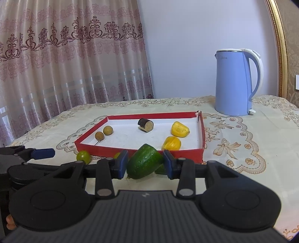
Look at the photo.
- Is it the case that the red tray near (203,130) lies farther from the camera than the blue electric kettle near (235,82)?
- no
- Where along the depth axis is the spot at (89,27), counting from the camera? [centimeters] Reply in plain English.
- That's 95.8 centimetres.
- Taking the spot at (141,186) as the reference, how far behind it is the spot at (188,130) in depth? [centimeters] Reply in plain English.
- About 11.7 centimetres further away.
